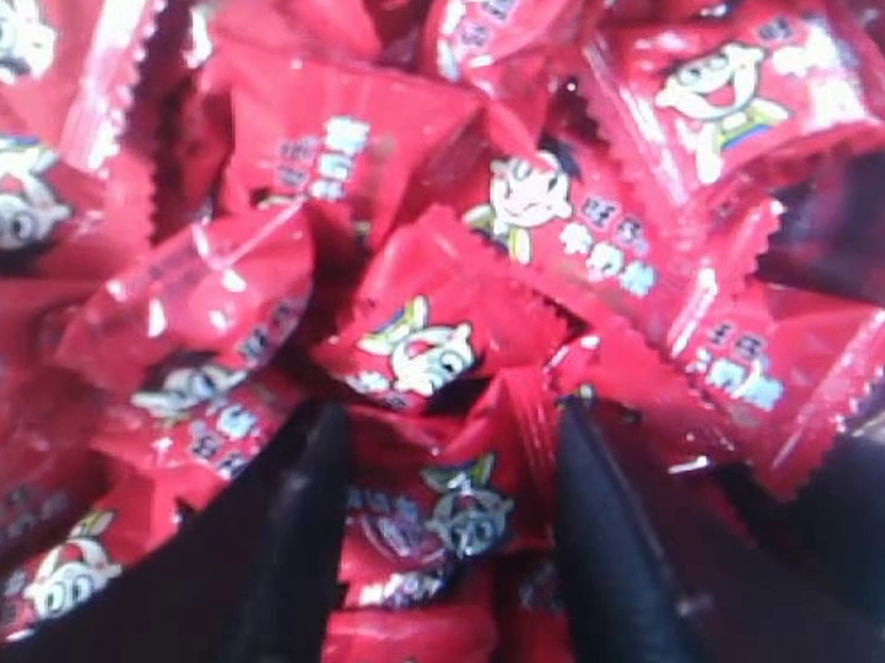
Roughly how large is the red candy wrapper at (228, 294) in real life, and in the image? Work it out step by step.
Physical span ≈ 3.0 cm
Opposite edges: (96, 382), (310, 240)
Apparent span = √((310 - 96)² + (382 - 240)²) = 257 px
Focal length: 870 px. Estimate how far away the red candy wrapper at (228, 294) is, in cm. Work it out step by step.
Depth = focal length × physical span / apparent span = 870 × 3.0 / 257 = 10.2 cm
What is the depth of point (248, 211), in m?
0.11
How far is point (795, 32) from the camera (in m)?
0.10
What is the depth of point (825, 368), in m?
0.12
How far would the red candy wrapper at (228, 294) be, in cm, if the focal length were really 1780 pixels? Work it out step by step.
Depth = focal length × physical span / apparent span = 1780 × 3.0 / 257 = 20.8 cm
